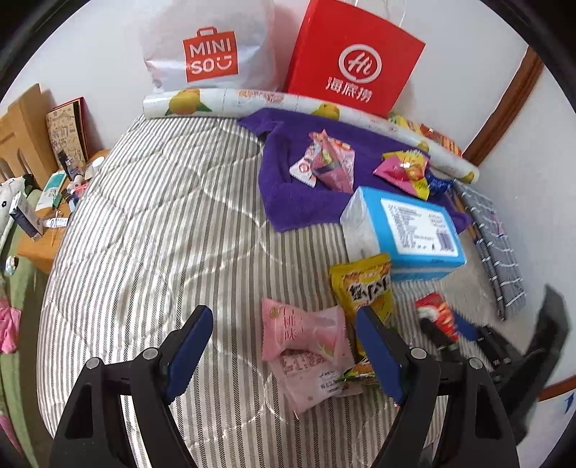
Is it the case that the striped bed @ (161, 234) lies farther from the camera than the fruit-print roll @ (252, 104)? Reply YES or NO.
NO

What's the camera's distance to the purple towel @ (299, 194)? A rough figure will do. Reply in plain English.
Close to 0.22 m.

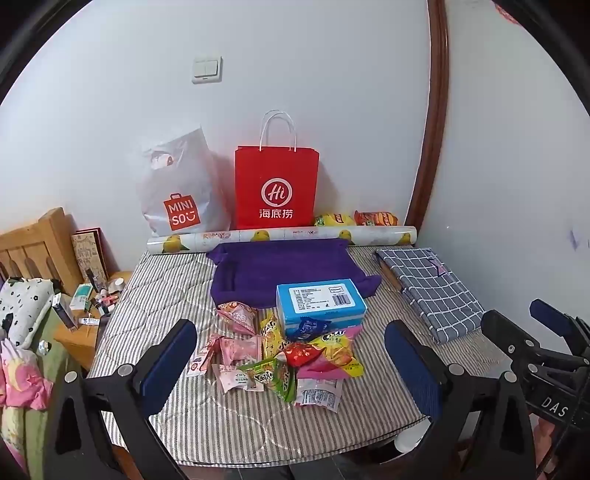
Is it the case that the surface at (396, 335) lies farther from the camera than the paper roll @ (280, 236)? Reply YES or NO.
NO

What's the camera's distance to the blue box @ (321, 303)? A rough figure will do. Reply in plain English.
Close to 0.40 m.

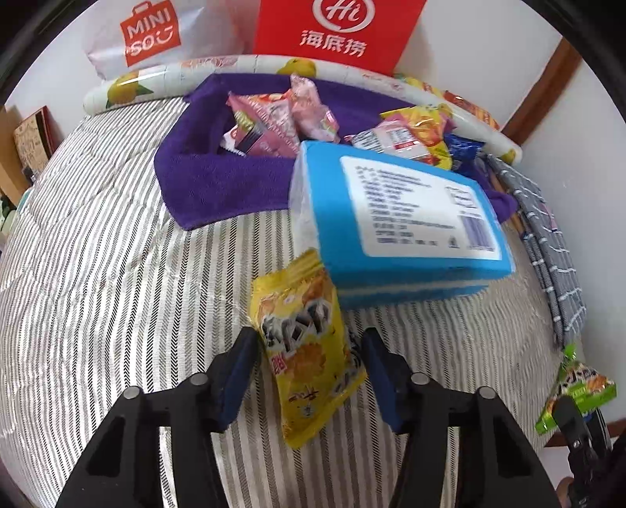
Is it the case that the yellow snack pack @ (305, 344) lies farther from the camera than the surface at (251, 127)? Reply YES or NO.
NO

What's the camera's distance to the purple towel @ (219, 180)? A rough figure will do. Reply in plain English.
Close to 0.14 m.

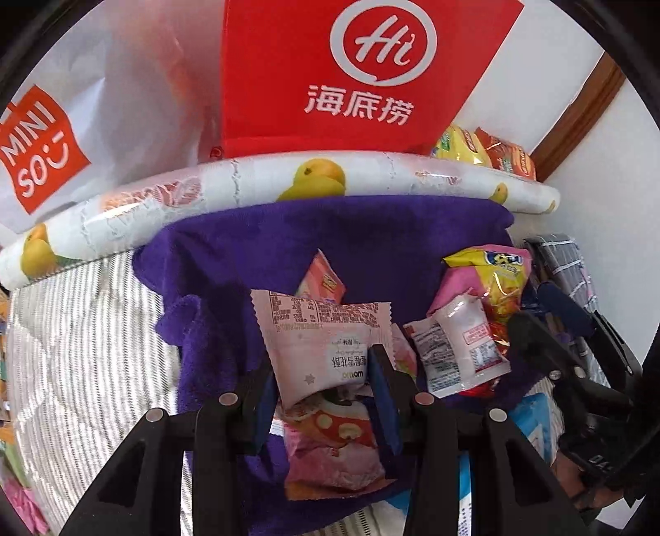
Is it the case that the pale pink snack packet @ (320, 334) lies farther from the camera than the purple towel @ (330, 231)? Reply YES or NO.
NO

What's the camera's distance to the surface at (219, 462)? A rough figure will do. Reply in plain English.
Close to 0.05 m.

